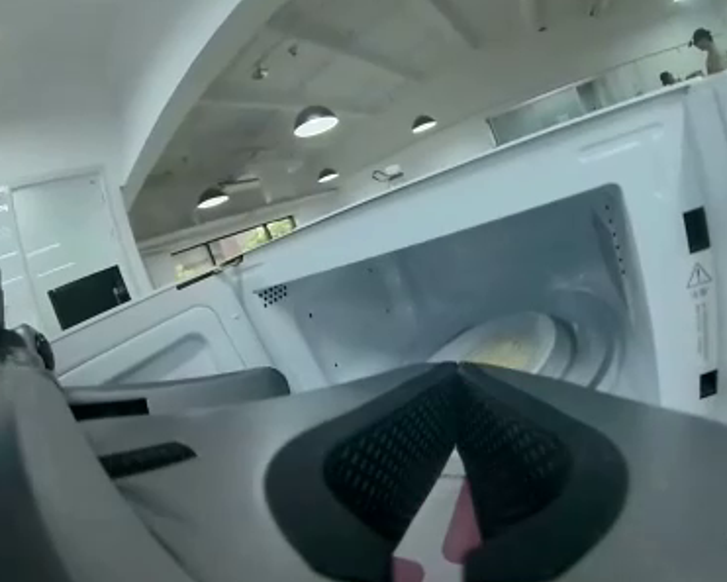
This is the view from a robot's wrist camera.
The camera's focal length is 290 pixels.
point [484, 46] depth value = 310cm
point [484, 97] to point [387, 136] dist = 181cm
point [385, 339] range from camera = 42cm
